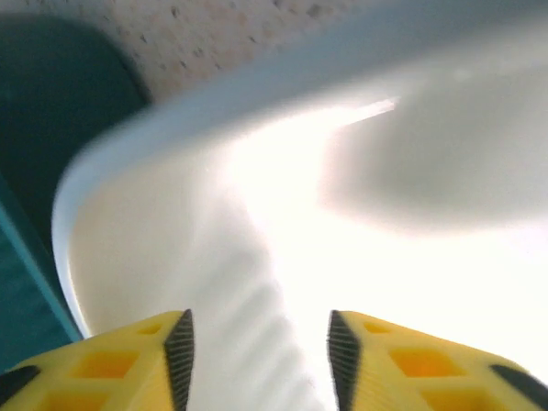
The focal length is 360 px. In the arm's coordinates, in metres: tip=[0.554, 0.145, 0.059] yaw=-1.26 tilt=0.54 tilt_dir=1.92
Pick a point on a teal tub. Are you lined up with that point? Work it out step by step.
Teal tub: pixel (16, 154)
Spot straight below the gripper: (317, 251)
Gap right in the picture ≈ -0.068 m
Gap up in the picture ≈ 0.040 m
Picture right, in the arm's axes = (cos(yaw), sin(yaw)) = (cos(-1.26), sin(-1.26)) = (0.306, -0.952)
Picture up, in the arm's axes = (-sin(yaw), cos(yaw)) = (0.952, 0.306)
Move = gap right · picture right + gap up · picture up = -0.068 · (0.306, -0.952) + 0.040 · (0.952, 0.306) = (0.017, 0.077) m
Target = tip + move = (0.554, 0.145) + (0.017, 0.077) = (0.571, 0.222) m
Distance to move = √(0.017² + 0.077²) = 0.079 m
Lined up (within 0.02 m)? 0.079 ≥ 0.02, so no
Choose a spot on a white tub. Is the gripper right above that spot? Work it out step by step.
White tub: pixel (374, 200)
Spot straight below the gripper: (317, 251)
Gap right in the picture ≈ 0.016 m
Gap up in the picture ≈ 0.024 m
Picture right, in the arm's axes = (cos(yaw), sin(yaw)) = (cos(-1.26), sin(-1.26)) = (0.306, -0.952)
Picture up, in the arm's axes = (-sin(yaw), cos(yaw)) = (0.952, 0.306)
Move = gap right · picture right + gap up · picture up = 0.016 · (0.306, -0.952) + 0.024 · (0.952, 0.306) = (0.028, -0.008) m
Target = tip + move = (0.554, 0.145) + (0.028, -0.008) = (0.582, 0.137) m
Distance to move = √(0.028² + (-0.008)²) = 0.029 m
Lined up (within 0.02 m)? 0.029 ≥ 0.02, so no
